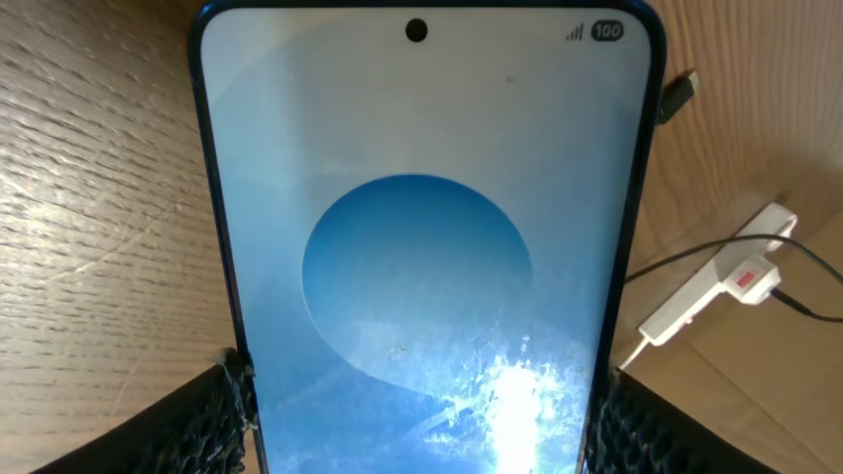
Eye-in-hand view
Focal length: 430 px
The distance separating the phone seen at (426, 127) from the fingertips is 5.7 centimeters.
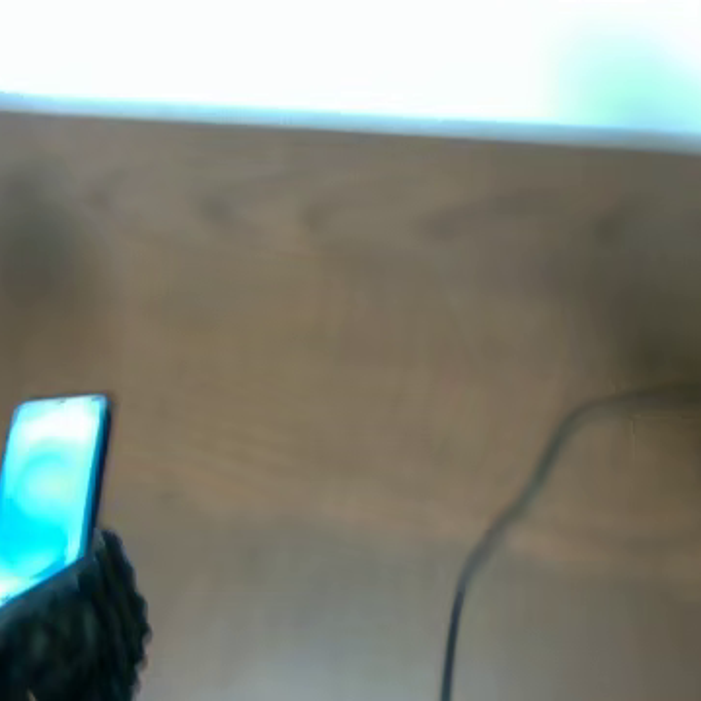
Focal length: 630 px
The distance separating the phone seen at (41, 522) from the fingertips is 44.1 centimeters.
